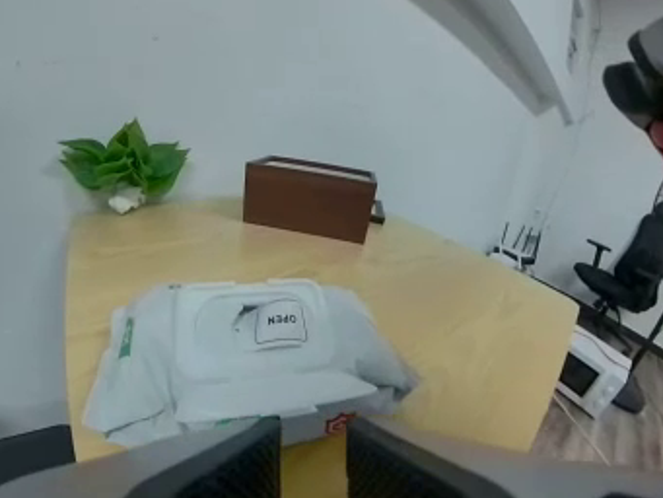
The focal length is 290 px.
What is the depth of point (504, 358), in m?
0.258
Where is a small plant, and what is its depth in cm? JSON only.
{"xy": [131, 168], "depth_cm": 40.3}
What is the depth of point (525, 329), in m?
0.310
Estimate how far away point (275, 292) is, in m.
0.201
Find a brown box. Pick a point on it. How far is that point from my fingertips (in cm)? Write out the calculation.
Where the fingertips would meet: pixel (337, 409), depth ≈ 11.0 cm
Brown box: pixel (304, 197), depth ≈ 44.3 cm
Forward = object depth - fingertip depth = 44.3 - 11.0 = 33.3 cm
Right of the fingertips ≈ -2.8 cm
Down from the fingertips ≈ -17.2 cm
Straight-line distance = √(forward² + right² + down²) = √(33.3² + (-2.8)² + (-17.2)²) = 37.6 cm
